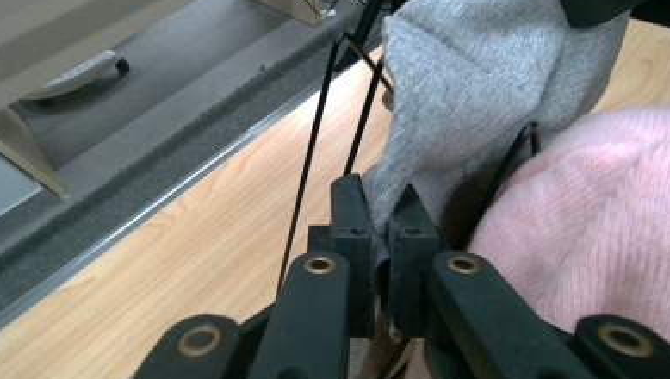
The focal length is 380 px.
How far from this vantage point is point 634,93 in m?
0.352

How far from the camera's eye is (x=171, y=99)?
55.18 inches

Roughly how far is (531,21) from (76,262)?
121.6cm

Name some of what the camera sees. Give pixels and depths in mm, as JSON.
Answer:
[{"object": "grey hat", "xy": [488, 81], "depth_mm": 105}, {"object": "pink hat", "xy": [610, 211], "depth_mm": 91}]

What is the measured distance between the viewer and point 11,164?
3.401ft

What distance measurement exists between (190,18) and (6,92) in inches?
38.17

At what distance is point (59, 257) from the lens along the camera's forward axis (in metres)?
1.055

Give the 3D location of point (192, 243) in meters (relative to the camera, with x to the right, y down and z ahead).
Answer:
(-0.125, 0.047, 0.324)

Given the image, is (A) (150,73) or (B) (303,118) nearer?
(B) (303,118)

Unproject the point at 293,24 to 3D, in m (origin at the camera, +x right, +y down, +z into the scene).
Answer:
(-0.177, -0.703, 1.581)

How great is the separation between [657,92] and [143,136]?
53.71 inches

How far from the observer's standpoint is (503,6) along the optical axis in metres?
0.114

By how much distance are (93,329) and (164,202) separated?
34.53 inches

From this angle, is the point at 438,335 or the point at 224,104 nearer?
the point at 438,335

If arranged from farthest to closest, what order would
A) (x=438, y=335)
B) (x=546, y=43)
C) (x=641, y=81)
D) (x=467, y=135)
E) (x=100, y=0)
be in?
(x=100, y=0), (x=641, y=81), (x=546, y=43), (x=467, y=135), (x=438, y=335)

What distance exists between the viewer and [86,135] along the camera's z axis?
134.9cm

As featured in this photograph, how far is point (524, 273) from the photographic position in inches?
3.54

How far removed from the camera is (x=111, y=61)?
4.850 ft
